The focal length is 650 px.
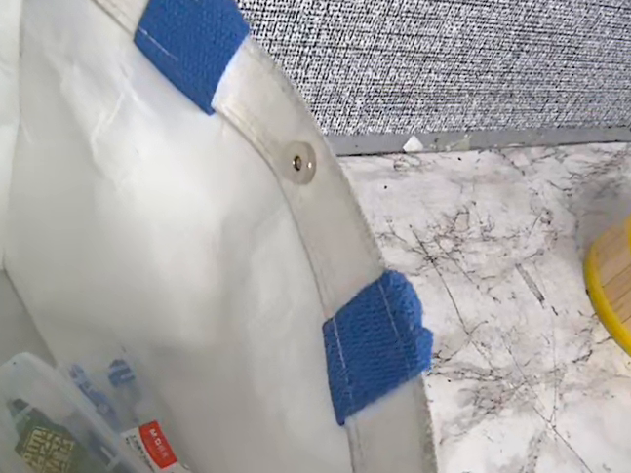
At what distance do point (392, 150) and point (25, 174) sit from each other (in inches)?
14.55

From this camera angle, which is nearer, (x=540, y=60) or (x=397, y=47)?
(x=397, y=47)

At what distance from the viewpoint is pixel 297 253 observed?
24.6 cm

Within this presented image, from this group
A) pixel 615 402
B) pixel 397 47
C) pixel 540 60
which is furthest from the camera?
pixel 540 60

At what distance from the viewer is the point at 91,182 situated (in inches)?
11.96

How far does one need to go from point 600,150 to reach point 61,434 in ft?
2.203

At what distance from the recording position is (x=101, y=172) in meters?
0.298

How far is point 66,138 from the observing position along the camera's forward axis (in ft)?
1.001

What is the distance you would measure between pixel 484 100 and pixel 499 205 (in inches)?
4.96

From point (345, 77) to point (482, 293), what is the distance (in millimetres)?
210

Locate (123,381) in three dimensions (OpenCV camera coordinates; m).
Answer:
(-0.100, 0.072, 0.330)

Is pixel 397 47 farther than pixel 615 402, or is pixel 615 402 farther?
pixel 397 47

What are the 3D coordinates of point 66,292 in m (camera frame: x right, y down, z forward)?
(-0.135, 0.030, 0.351)

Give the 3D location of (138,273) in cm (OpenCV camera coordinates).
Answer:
(-8.4, 1.8, 31.2)

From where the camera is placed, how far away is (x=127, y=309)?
325 mm

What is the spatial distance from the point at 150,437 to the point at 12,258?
14.0 cm

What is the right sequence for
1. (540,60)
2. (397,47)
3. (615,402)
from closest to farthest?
(615,402)
(397,47)
(540,60)

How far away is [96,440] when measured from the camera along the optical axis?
0.284 meters

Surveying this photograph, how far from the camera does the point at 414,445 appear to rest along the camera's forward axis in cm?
18.1

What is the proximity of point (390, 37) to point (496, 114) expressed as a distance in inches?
7.45

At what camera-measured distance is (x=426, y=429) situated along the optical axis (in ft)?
0.596

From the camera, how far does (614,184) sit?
74.0cm
